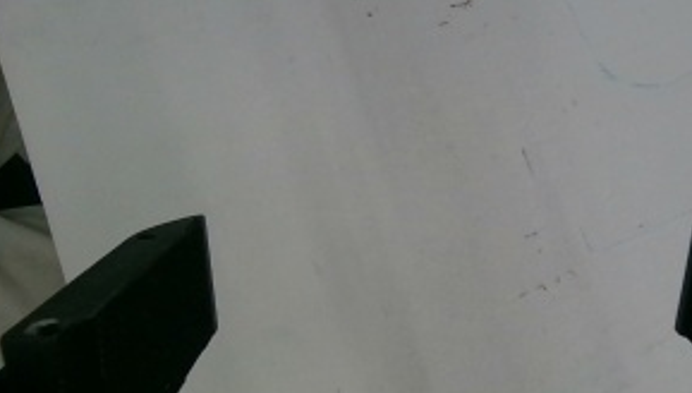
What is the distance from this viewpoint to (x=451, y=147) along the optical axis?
0.900 ft

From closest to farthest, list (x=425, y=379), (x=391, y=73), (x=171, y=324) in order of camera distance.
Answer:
(x=171, y=324)
(x=425, y=379)
(x=391, y=73)

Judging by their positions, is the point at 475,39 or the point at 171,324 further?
the point at 475,39

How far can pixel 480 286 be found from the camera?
0.26 meters

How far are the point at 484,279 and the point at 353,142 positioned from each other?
0.322ft

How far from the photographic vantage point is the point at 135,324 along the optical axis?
74mm

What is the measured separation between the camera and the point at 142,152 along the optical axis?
0.27 meters

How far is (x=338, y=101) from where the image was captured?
279mm

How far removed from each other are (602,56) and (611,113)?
0.04m

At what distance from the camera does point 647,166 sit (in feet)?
0.90

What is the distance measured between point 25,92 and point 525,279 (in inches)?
10.64

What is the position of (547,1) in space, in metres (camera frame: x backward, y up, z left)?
(-0.293, 0.113, -0.117)

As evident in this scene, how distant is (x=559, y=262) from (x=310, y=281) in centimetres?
12.9

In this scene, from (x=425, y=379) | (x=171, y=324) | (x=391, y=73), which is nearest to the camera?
(x=171, y=324)

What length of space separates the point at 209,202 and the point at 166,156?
32mm

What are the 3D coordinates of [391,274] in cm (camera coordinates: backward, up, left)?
(-26.1, -3.9, -2.3)

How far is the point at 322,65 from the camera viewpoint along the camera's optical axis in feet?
0.93

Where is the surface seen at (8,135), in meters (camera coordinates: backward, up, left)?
(-0.467, 0.051, 0.282)

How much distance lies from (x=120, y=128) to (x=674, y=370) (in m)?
0.31

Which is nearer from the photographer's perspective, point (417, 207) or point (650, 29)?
point (417, 207)

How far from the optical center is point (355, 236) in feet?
0.87

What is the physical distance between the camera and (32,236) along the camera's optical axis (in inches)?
16.43

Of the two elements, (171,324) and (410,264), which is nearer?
(171,324)
